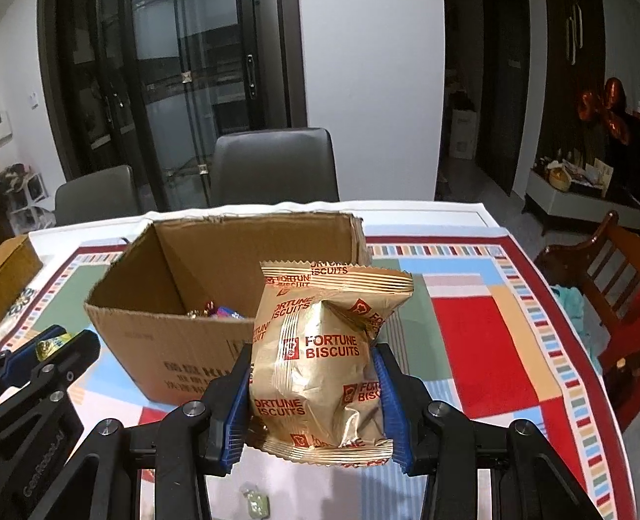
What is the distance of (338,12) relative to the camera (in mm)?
915

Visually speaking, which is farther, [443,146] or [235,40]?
[443,146]

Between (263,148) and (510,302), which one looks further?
(263,148)

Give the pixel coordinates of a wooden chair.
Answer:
(626, 285)

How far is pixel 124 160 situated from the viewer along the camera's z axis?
4.878 feet

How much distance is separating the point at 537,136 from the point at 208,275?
8.285 feet

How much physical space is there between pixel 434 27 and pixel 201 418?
140.0 cm

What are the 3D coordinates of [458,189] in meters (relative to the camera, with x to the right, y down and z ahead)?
(1.216, -0.628, 2.441)

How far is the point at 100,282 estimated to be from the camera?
0.717 feet

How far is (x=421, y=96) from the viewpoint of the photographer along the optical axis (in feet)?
3.641

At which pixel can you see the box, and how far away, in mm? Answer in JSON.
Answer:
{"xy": [153, 349], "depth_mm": 208}

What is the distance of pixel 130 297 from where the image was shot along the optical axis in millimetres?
265

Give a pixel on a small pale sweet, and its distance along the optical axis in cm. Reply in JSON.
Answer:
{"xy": [257, 503], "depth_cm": 19.5}

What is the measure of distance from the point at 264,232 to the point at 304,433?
0.244 m

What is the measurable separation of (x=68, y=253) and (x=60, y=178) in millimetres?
1431

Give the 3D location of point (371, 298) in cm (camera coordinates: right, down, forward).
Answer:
(1.7, 1.3, 9.9)

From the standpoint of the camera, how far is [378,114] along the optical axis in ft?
3.863

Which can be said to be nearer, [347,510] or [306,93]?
[347,510]

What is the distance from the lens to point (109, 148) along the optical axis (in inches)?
67.32

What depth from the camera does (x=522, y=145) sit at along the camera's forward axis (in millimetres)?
2043
